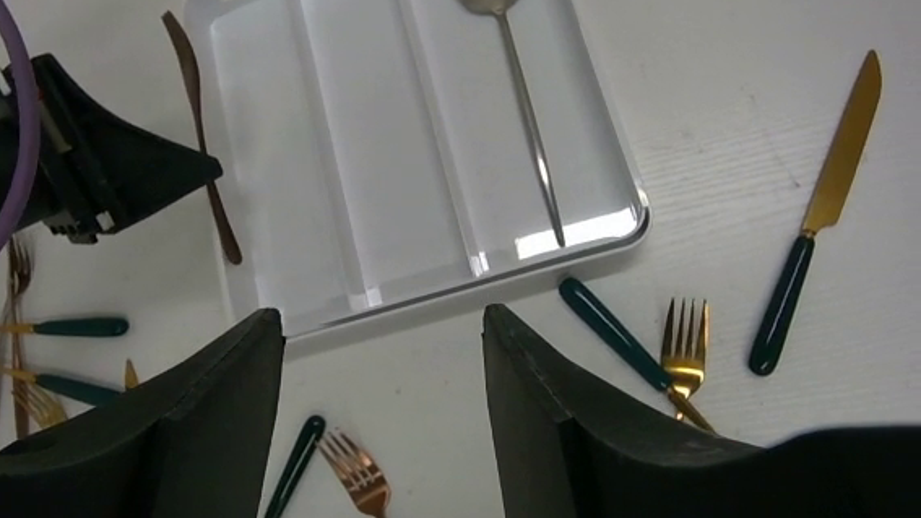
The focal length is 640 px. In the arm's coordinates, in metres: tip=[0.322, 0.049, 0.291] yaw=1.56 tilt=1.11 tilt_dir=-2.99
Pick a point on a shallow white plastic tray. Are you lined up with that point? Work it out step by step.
Shallow white plastic tray: pixel (380, 190)
Where the gripper would land if it went straight down: (531, 352)
Gap right in the image ≈ -0.094 m
Gap up in the image ≈ 0.109 m
Image right, in the arm's axes = (cos(yaw), sin(yaw)) = (cos(1.56), sin(1.56)) = (0.011, 1.000)
Image up, in the arm's axes = (-sin(yaw), cos(yaw)) = (-1.000, 0.011)
Move = gap right × image right + gap up × image up = -0.094 × (0.011, 1.000) + 0.109 × (-1.000, 0.011) = (-0.110, -0.093) m
Goal = tip + move = (0.322, 0.049) + (-0.110, -0.093) = (0.212, -0.044) m
Distance to move = √((-0.110)² + (-0.093)²) = 0.144 m
Lined up (within 0.02 m)? 0.144 ≥ 0.02, so no
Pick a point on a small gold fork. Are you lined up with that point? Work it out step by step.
Small gold fork: pixel (684, 354)
Where the gripper would land if it went straight down: (531, 352)
Gap right in the image ≈ 0.087 m
Gap up in the image ≈ -0.004 m
Image right, in the arm's axes = (cos(yaw), sin(yaw)) = (cos(1.56), sin(1.56)) = (0.011, 1.000)
Image up, in the arm's axes = (-sin(yaw), cos(yaw)) = (-1.000, 0.011)
Move = gap right × image right + gap up × image up = 0.087 × (0.011, 1.000) + (-0.004) × (-1.000, 0.011) = (0.005, 0.087) m
Goal = tip + move = (0.322, 0.049) + (0.005, 0.087) = (0.327, 0.136) m
Distance to move = √(0.005² + 0.087²) = 0.087 m
Lined up (within 0.02 m)? 0.087 ≥ 0.02, so no
